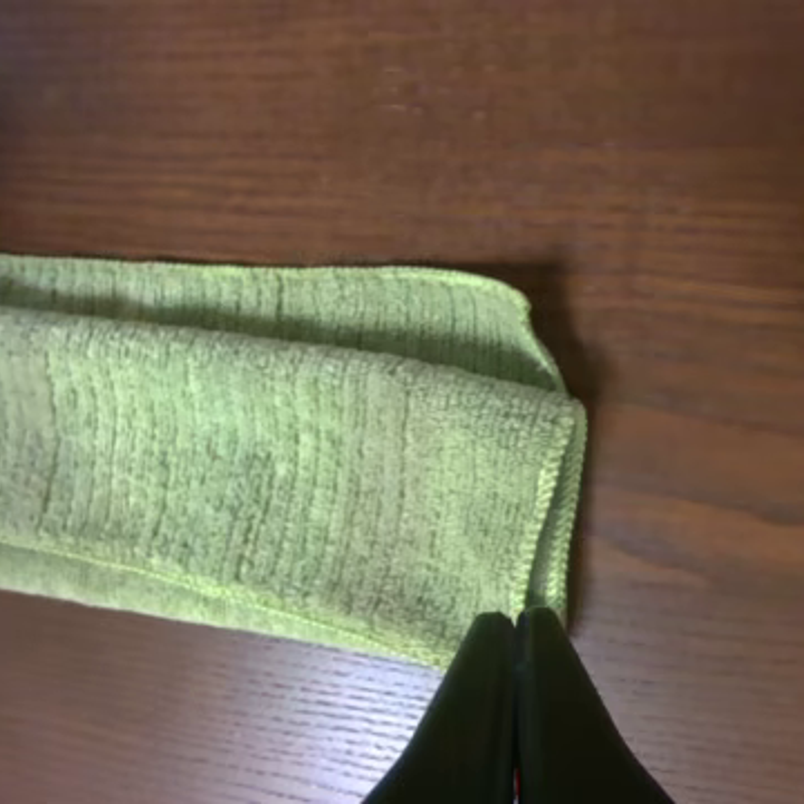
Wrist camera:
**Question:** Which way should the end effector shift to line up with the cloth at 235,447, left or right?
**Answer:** left

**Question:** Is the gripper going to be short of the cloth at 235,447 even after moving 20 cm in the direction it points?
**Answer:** No.

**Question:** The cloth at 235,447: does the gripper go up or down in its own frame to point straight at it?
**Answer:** Down.

